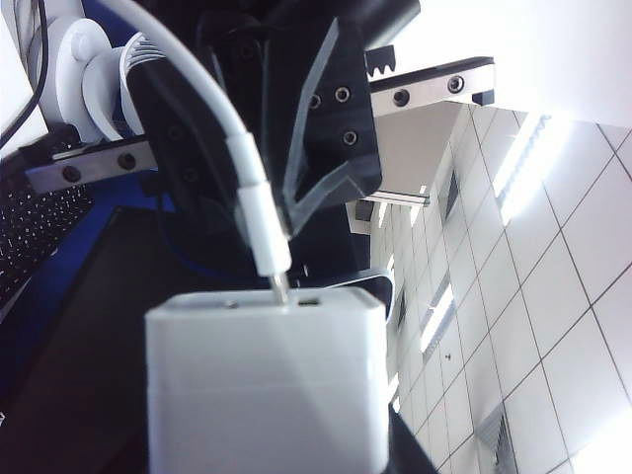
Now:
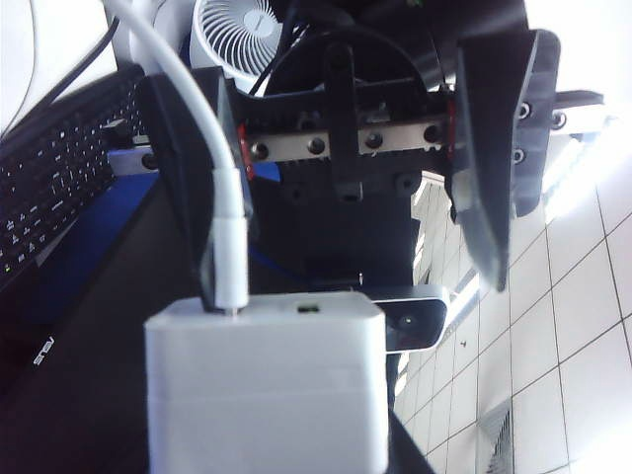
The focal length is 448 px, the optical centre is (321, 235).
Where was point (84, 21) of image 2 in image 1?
[7, 87]
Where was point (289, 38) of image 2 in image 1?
moved
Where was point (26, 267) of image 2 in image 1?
out of view
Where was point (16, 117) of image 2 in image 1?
out of view
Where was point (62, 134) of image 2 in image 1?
out of view
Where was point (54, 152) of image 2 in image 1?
out of view
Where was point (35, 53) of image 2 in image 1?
out of view
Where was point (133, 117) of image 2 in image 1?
hidden
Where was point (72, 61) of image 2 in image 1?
out of view
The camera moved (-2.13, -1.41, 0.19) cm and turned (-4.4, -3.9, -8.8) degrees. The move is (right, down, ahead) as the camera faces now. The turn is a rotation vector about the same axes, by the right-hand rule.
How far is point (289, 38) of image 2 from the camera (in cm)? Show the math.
Same point in image 1: it moved, so can't triangulate
Estimated depth ~ 21.9 cm
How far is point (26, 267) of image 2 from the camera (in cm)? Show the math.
Same point in image 1: out of view, so can't triangulate
Estimated depth ~ 53.4 cm
